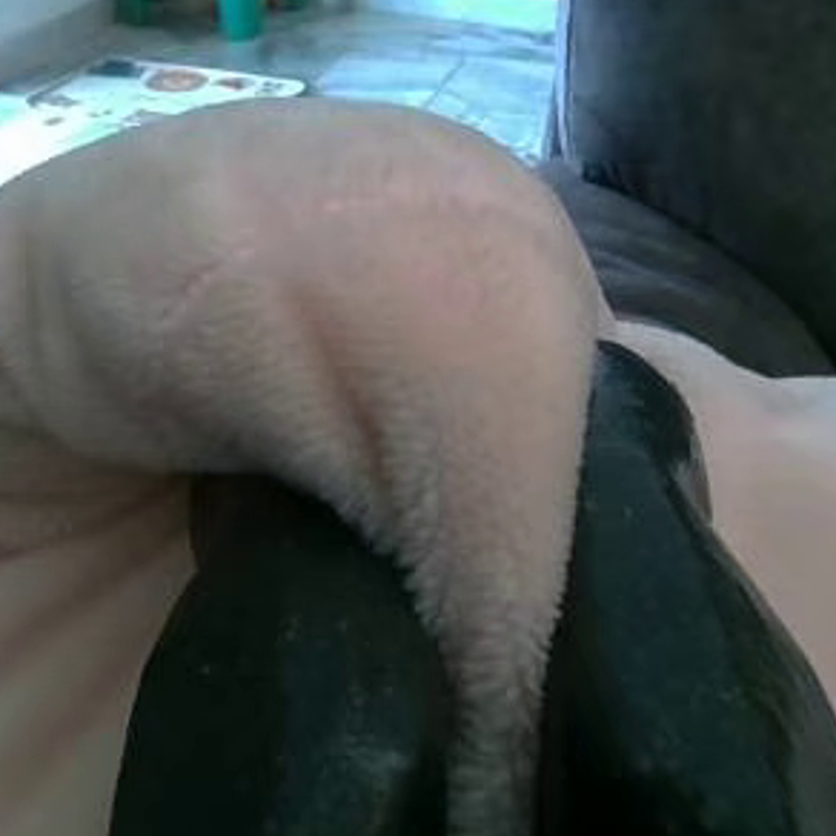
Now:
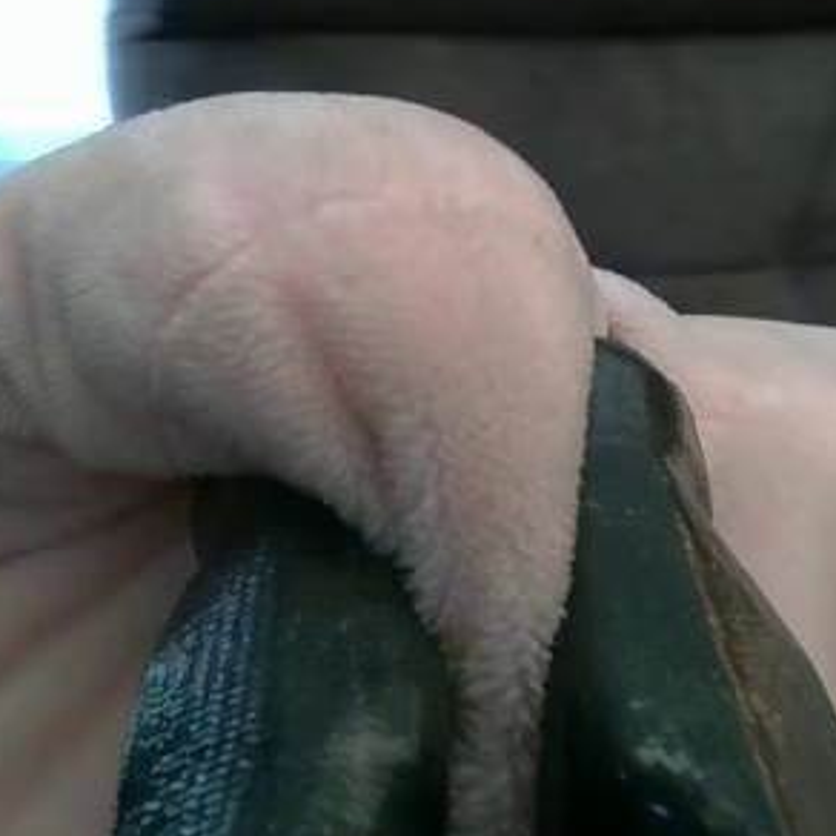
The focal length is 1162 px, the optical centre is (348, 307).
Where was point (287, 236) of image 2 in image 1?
moved
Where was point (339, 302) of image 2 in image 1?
moved
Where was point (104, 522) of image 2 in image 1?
on the gripper
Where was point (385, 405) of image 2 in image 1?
moved
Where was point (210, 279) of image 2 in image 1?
moved
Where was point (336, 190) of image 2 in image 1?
moved
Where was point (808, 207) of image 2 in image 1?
out of view
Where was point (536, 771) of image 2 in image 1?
on the gripper
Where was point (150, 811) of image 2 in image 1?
on the gripper
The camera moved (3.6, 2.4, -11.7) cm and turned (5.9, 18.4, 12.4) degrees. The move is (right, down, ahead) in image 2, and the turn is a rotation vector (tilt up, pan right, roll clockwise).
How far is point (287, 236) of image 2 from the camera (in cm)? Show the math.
Match in image 1: it moved, so can't triangulate
Depth by eye ≈ 6.8 cm
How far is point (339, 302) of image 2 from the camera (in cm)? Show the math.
Match in image 1: it moved, so can't triangulate
Depth by eye ≈ 6.5 cm
